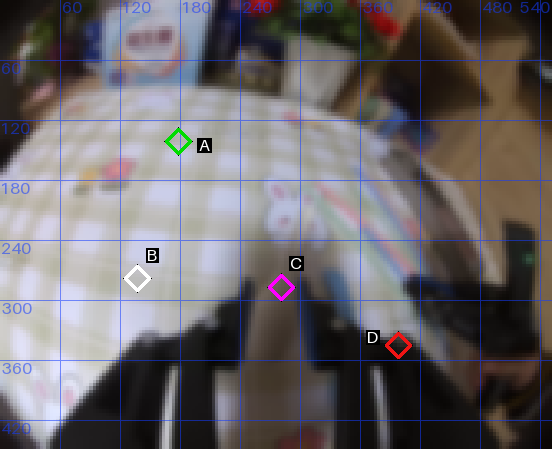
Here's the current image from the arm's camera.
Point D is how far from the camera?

approximately 61 millimetres

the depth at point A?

approximately 236 millimetres

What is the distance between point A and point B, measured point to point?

approximately 181 millimetres

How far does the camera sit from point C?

approximately 166 millimetres

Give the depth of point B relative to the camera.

approximately 138 millimetres

